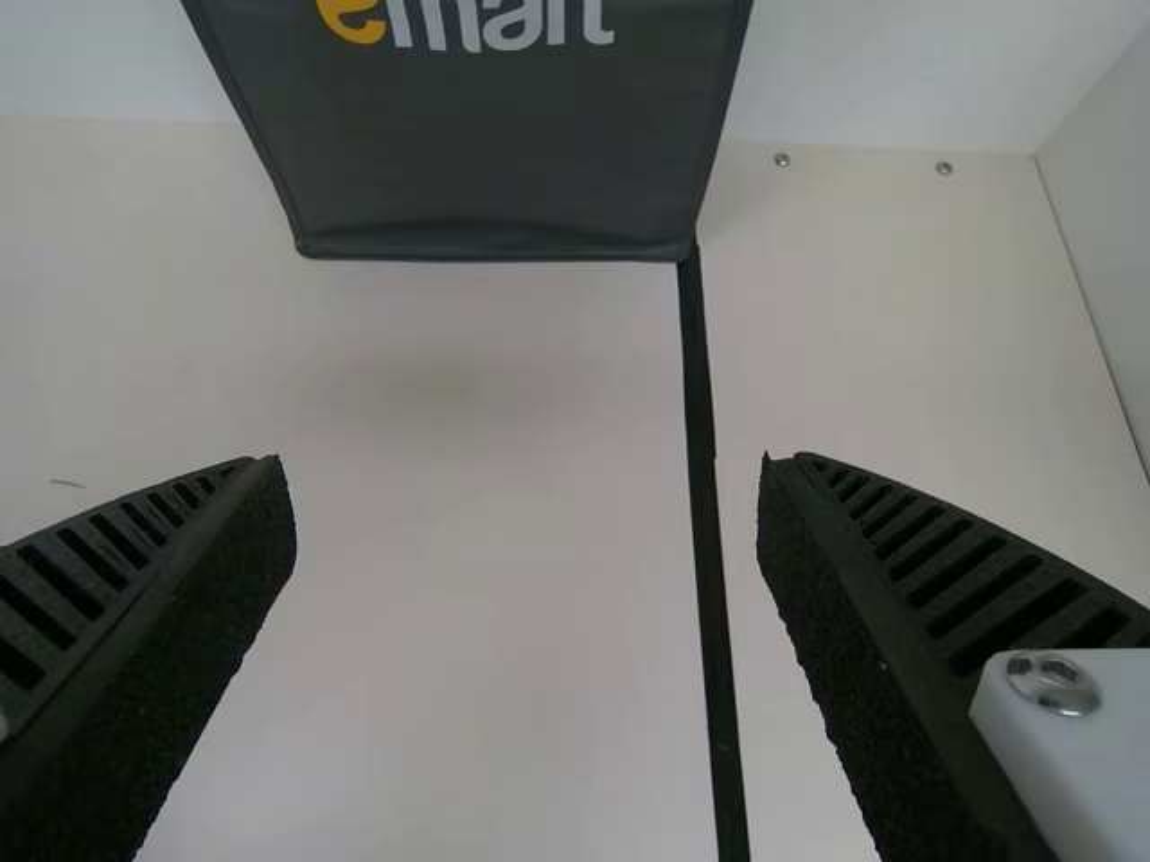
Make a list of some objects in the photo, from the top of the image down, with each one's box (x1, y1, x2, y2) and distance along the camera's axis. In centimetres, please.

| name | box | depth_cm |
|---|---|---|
| black shopping bag | [183, 0, 751, 260] | 41.4 |
| black strap | [677, 244, 749, 862] | 41.9 |

